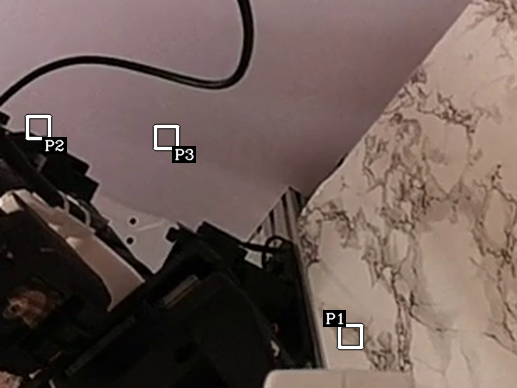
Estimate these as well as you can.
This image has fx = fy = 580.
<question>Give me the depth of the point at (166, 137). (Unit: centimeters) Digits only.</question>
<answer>74.2</answer>
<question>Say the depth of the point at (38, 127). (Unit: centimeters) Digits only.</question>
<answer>72.9</answer>
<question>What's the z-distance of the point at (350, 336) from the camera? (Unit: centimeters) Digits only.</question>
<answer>48.1</answer>
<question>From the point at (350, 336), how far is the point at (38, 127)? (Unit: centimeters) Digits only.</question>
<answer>49.1</answer>
